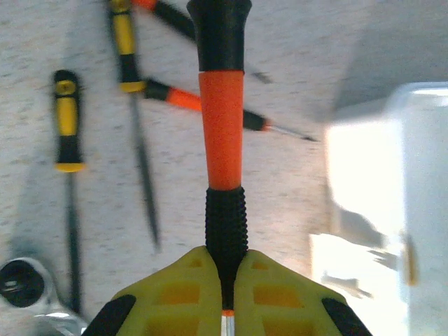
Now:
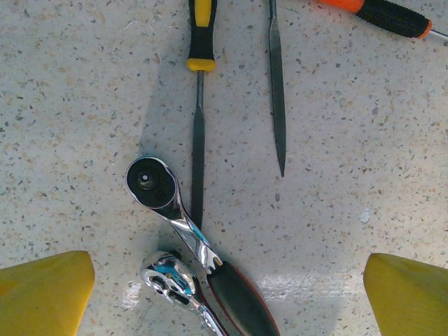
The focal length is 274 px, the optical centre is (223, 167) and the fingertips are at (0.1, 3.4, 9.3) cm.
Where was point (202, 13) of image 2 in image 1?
[67, 124]
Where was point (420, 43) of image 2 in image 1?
[263, 133]
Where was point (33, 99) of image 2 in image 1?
out of view
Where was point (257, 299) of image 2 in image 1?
out of view
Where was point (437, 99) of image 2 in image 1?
[284, 175]
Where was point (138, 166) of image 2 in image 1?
[6, 272]
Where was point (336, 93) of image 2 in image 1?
[200, 177]
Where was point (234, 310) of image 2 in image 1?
out of view
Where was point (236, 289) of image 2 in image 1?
out of view
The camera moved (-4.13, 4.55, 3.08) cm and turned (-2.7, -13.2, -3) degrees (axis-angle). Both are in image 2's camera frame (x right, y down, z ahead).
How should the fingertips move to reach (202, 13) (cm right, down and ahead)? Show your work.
Same point in image 1: (67, 124)
Lens distortion: small
Corrected for the turn = (67, 124) rotated by (2.7, 13.2, 3) degrees = (144, 109)
Disparity in y = 109 - 13 = 96 px
Pixels from centre = 109 - 167 = -58 px
Depth = (focal length · move down - pixels from centre · move ahead) / disparity = (274 · 4.55 - (-58) · 3.08) / 96 = (1246.7 - (-178.64)) / 96 = 1425.34 / 96 = 14.8 cm
Right of the camera = (x - centre x) · depth / focal length = (202 - 223) · 14.8 / 274 = -1.1 cm
Down from the camera = (y - centre y) · depth / focal length = (13 - 167) · 14.8 / 274 = -8.3 cm
Offset = (right, down, depth) - fingertips = (-1.1, -8.3, 14.8) - (0.1, 3.4, 9.3) = (-1.2, -11.7, 5.5) cm
Would the fingertips close on that exact spot? no
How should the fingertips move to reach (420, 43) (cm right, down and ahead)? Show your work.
Same point in image 1: (263, 133)
Lens distortion: small
Corrected for the turn = (263, 133) rotated by (2.7, 13.2, 3) degrees = (334, 121)
Disparity in x = 334 - 420 = -86 px
Pixels from centre = 334 - 223 = 111 px
Depth = (focal length · move right - pixels from centre · move ahead) / disparity = (274 · (-4.13) - 111 · 3.08) / (-86) = (-1131.62 - 341.88) / (-86) = -1473.5 / (-86) = 17.1 cm
Right of the camera ≈ 12.5 cm
Down from the camera ≈ -7.9 cm
Offset = (right, down, depth) - fingertips = (12.5, -7.9, 17.1) - (0.1, 3.4, 9.3) = (12.4, -11.3, 7.8) cm
Would the fingertips close on that exact spot? no
